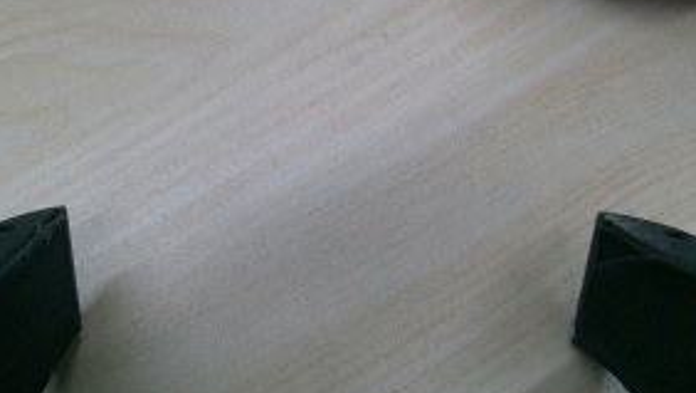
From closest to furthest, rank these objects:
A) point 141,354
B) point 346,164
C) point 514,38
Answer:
1. point 141,354
2. point 346,164
3. point 514,38

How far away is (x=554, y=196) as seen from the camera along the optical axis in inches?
4.65

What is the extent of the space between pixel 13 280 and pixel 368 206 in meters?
0.07

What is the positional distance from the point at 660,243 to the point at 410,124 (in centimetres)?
5.7

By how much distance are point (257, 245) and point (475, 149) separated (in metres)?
0.05

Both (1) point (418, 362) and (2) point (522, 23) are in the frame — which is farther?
(2) point (522, 23)

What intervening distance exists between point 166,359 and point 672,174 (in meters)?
0.11

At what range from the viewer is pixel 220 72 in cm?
12.3

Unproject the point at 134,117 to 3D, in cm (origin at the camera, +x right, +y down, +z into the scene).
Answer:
(-4.8, -1.8, 11.6)

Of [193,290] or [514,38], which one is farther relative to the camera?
[514,38]

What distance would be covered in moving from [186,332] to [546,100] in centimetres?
9.4

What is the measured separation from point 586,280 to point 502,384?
0.083ft

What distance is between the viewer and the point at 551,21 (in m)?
0.14

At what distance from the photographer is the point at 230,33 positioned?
0.13m

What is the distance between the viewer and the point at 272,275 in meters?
0.10

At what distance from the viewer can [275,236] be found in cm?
10.7

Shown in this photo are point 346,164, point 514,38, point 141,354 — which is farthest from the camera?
point 514,38

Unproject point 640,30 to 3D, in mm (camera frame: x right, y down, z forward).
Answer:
(71, -40, 141)

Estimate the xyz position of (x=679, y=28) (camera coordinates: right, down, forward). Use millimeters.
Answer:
(80, -41, 143)

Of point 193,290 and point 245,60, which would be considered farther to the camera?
point 245,60

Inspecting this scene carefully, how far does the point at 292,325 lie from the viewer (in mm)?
100

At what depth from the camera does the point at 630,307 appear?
82 millimetres

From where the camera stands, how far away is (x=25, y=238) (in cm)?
7.0
